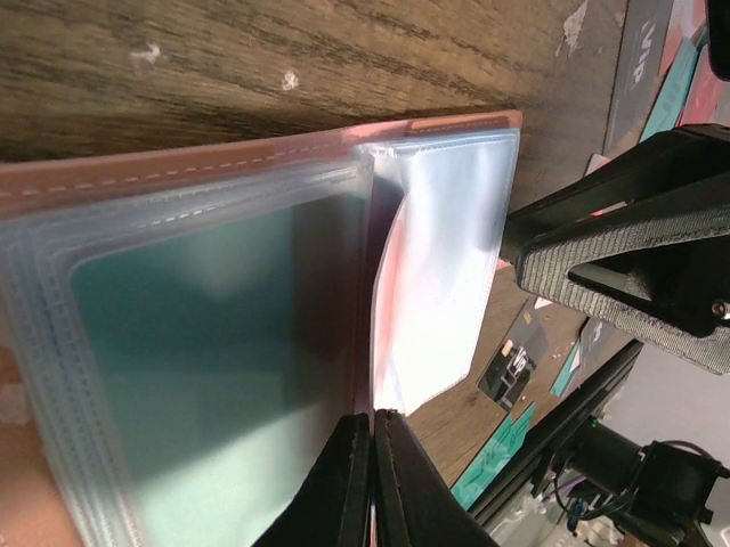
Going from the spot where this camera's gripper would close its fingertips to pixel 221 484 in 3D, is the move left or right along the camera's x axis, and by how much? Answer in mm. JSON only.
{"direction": "left", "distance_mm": 36}

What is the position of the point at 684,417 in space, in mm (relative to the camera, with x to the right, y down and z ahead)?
(511, 227, 715)

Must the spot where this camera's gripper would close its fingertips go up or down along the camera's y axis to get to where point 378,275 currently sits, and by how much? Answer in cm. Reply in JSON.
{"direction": "up", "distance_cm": 3.5}

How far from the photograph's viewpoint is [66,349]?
69mm

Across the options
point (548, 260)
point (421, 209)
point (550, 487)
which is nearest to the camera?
point (421, 209)

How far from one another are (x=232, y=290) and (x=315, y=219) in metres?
0.02

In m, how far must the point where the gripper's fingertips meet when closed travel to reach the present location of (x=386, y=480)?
0.03

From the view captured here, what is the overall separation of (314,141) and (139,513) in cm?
8.5

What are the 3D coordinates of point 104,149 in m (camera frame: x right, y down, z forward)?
(-0.040, -0.019, 0.066)

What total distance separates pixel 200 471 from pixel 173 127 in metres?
0.07

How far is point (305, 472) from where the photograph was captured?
0.13 metres

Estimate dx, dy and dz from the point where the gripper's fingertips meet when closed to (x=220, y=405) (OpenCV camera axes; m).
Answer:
(-0.033, -0.007, 0.001)

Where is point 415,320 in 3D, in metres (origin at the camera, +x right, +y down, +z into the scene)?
(0.014, 0.013, 0.139)

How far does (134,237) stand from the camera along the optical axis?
6.9 centimetres

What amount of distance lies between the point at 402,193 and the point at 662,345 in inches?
4.14

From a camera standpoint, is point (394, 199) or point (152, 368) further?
point (394, 199)

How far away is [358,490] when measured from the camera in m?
0.07

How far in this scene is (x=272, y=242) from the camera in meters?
0.09

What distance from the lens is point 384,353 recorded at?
131 mm

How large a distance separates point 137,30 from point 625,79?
0.22 m

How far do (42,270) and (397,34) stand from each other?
8.3 cm

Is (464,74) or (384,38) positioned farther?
(464,74)

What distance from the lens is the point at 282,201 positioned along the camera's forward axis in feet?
0.28

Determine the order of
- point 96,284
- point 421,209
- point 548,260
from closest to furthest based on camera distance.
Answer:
point 96,284, point 421,209, point 548,260

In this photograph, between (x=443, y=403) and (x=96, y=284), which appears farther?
(x=443, y=403)

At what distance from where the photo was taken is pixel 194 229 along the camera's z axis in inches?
2.97

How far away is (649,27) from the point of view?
205mm
